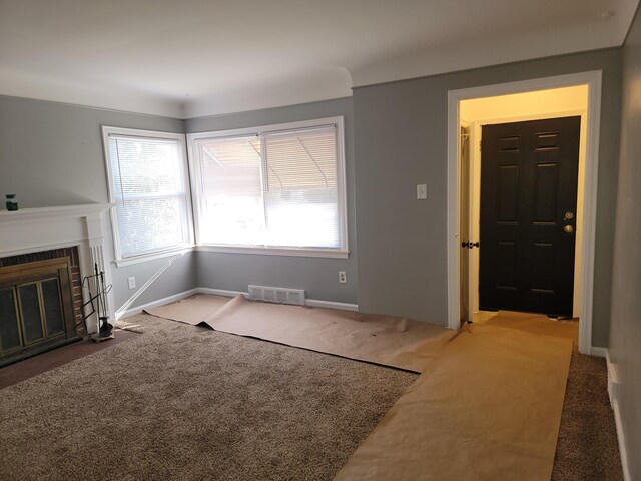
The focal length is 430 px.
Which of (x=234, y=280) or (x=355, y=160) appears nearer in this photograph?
(x=355, y=160)

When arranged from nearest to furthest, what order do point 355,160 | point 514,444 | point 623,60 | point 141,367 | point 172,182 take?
point 514,444
point 623,60
point 141,367
point 355,160
point 172,182

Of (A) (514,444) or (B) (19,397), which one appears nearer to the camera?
(A) (514,444)

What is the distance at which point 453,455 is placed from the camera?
2074mm

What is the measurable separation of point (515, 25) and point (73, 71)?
3459mm

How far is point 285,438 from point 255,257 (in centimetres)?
281

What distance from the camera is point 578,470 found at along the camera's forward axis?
6.39 ft

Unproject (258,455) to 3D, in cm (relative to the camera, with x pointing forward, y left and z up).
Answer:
(214, 31, -108)

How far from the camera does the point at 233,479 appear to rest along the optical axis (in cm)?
198

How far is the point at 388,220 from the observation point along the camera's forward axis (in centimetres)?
381

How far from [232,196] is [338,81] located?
1.78 m

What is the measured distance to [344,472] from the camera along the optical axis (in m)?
1.98

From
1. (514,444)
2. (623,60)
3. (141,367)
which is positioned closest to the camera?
(514,444)

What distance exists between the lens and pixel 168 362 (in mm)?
3320

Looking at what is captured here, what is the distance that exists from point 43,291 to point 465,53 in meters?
3.94

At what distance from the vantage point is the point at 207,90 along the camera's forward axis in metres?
4.48

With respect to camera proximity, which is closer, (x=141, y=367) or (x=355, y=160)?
(x=141, y=367)

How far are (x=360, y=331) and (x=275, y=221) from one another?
1592mm

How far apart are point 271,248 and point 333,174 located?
1.09 meters

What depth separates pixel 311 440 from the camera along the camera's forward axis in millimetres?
2246

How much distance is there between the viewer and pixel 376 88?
3.69m

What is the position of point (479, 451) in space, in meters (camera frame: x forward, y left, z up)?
(2.09, -0.78, -1.03)

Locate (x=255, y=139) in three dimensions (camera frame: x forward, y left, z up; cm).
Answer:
(466, 71, 110)
